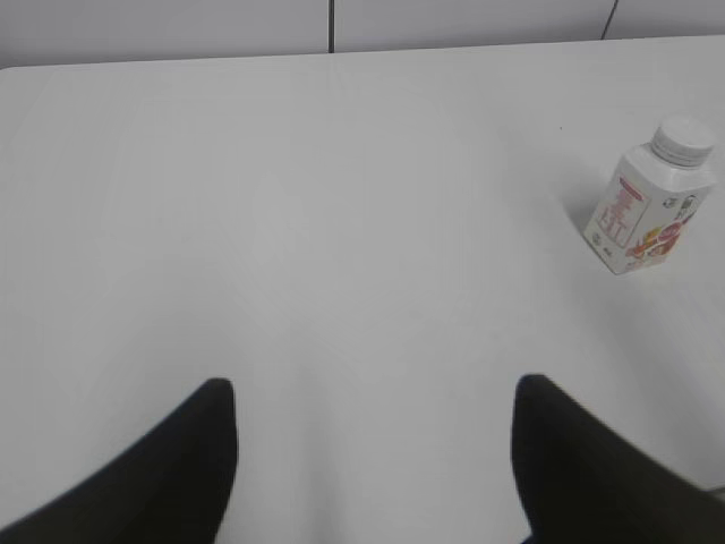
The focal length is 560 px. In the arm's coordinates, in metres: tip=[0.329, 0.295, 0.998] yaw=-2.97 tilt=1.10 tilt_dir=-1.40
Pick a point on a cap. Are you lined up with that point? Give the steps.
Cap: at (682, 136)
Spot straight below the gripper: below the picture
Gap right in the picture: about 0.229 m
Gap up in the picture: about 0.288 m
Picture right, in the arm's axes = (cos(yaw), sin(yaw)) = (cos(-2.97), sin(-2.97)) = (-0.985, -0.171)
Picture up, in the arm's axes = (-sin(yaw), cos(yaw)) = (0.171, -0.985)
Move = gap right * picture right + gap up * picture up = 0.229 * (-0.985, -0.171) + 0.288 * (0.171, -0.985) = (-0.176, -0.323) m
New position = tip + move = (0.329, 0.295) + (-0.176, -0.323) = (0.153, -0.028) m
Distance to move = sqrt((-0.176)^2 + (-0.323)^2) = 0.368 m
Lined up (within 0.02 m)? 0.368 >= 0.02, so no
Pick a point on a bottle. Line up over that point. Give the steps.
Bottle: at (646, 211)
Spot straight below the gripper: below the picture
Gap right in the picture: about 0.213 m
Gap up in the picture: about 0.262 m
Picture right, in the arm's axes = (cos(yaw), sin(yaw)) = (cos(-2.97), sin(-2.97)) = (-0.985, -0.171)
Picture up, in the arm's axes = (-sin(yaw), cos(yaw)) = (0.171, -0.985)
Move = gap right * picture right + gap up * picture up = 0.213 * (-0.985, -0.171) + 0.262 * (0.171, -0.985) = (-0.165, -0.294) m
New position = tip + move = (0.329, 0.295) + (-0.165, -0.294) = (0.164, 0.001) m
Distance to move = sqrt((-0.165)^2 + (-0.294)^2) = 0.337 m
Already lined up (within 0.02 m)? 0.337 >= 0.02, so no
